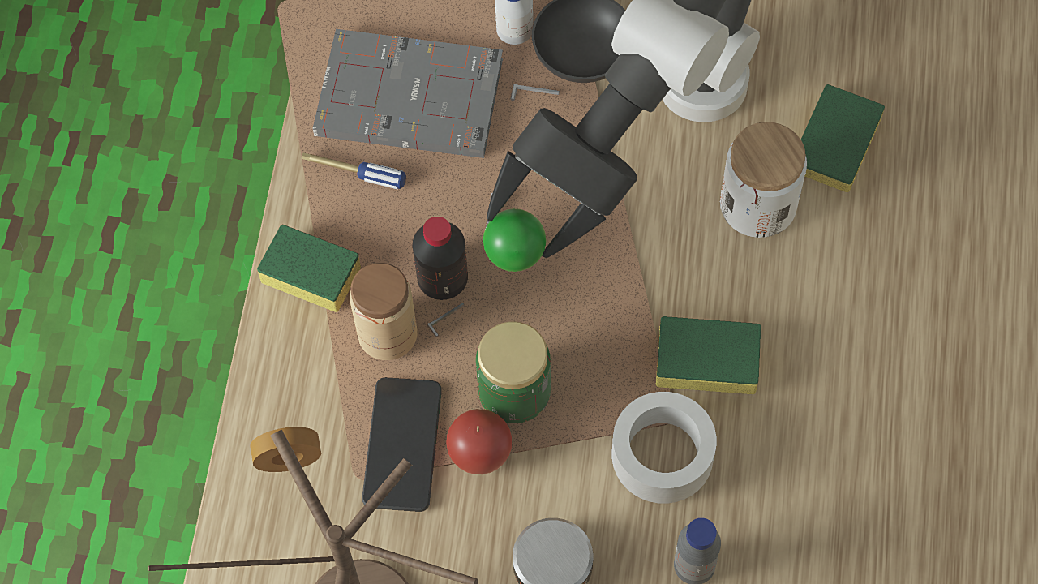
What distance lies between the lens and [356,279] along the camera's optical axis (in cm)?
209.4

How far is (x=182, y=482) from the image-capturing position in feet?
9.96

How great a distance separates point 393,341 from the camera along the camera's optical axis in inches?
84.27

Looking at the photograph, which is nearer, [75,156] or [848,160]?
[848,160]

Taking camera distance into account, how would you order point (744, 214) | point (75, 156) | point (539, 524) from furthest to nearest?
point (75, 156)
point (744, 214)
point (539, 524)

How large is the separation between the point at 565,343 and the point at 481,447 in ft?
0.60

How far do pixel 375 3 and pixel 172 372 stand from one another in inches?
37.26

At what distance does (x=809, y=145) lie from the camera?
2271 mm

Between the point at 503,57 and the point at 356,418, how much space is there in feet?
1.62

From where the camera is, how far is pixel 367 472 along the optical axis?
2122mm

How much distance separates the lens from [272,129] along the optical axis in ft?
10.85

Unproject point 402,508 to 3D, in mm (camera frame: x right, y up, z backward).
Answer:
(-125, -234, -2105)

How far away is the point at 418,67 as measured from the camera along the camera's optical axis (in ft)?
7.65

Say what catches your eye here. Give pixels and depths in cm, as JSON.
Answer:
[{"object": "ball", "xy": [514, 240], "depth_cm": 204.0}, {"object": "phone", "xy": [401, 437], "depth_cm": 213.9}]

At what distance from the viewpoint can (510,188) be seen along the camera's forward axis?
2045mm

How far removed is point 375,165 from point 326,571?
48.6 centimetres

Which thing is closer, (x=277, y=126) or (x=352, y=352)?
(x=352, y=352)

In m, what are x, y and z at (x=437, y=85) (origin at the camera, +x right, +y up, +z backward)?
(-0.097, 0.245, -2.319)
